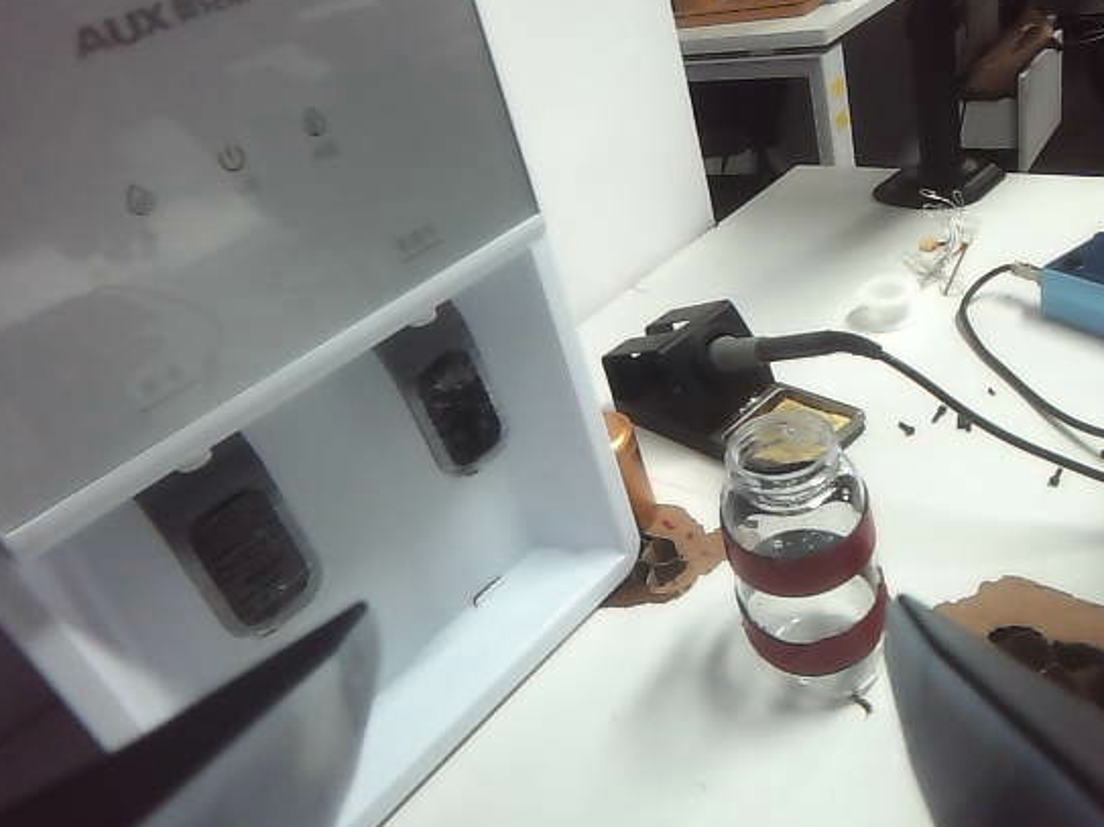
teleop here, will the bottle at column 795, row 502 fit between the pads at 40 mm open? No
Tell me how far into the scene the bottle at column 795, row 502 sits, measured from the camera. 361 mm
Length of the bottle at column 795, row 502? 134 mm
